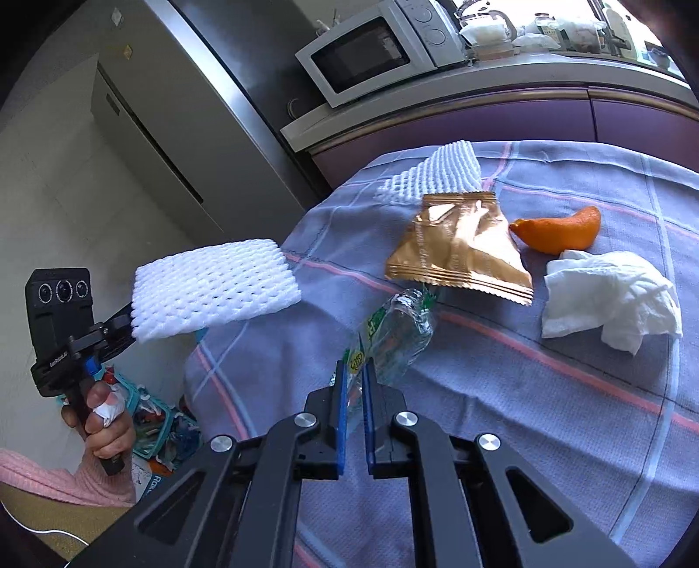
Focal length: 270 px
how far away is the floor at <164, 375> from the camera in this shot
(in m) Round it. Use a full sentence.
The camera sees the floor at <164, 375> at a depth of 1.17 m.
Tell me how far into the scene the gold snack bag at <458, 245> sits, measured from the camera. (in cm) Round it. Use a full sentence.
The camera sees the gold snack bag at <458, 245> at a depth of 14 cm.
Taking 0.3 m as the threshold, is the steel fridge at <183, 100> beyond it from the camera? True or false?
True
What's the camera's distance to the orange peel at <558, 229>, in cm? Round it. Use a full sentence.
Measured from the camera, the orange peel at <558, 229> is 12 cm away.
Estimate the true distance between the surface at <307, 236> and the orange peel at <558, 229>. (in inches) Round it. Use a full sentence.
The vector from the surface at <307, 236> to the orange peel at <558, 229> has a length of 10 in.
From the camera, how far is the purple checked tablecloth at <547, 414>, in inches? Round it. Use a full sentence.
Looking through the camera, the purple checked tablecloth at <547, 414> is about 4 in away.
